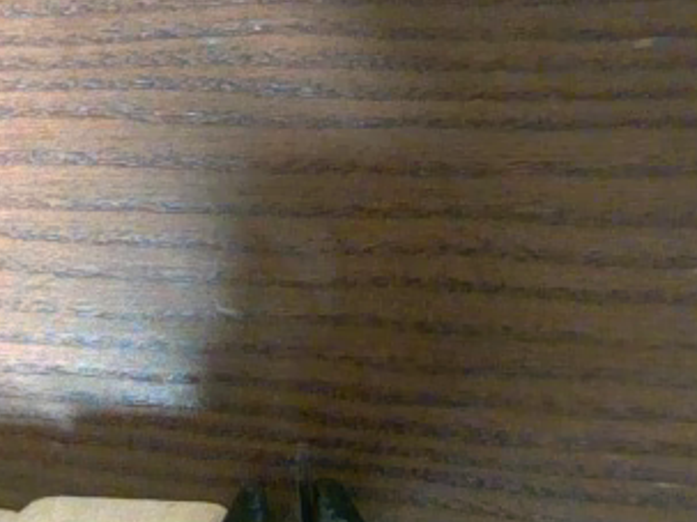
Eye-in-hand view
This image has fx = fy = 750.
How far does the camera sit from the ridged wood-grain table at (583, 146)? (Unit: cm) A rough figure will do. ~9 cm
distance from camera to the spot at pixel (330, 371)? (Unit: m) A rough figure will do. ~0.09 m
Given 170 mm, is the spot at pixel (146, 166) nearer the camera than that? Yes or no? yes
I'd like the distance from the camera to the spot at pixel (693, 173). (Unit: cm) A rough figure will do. ~9 cm
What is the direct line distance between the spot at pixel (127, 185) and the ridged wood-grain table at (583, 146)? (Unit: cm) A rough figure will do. ~6 cm
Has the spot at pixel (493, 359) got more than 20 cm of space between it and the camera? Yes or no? no
